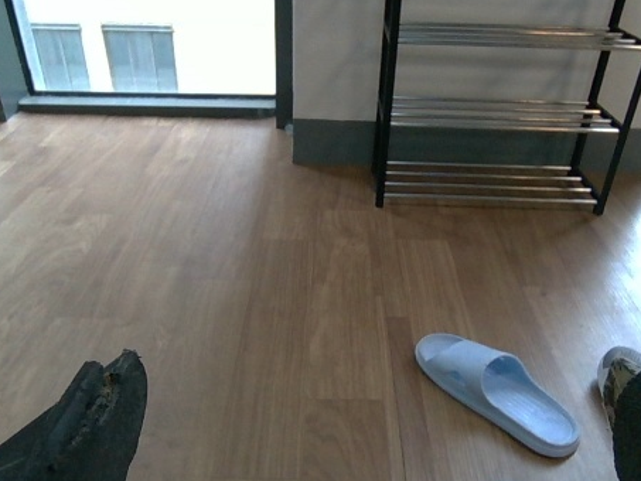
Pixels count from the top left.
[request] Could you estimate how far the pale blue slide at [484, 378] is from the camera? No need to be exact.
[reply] 74cm
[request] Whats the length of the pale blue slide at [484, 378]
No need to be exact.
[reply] 24cm
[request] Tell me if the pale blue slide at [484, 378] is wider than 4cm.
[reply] yes
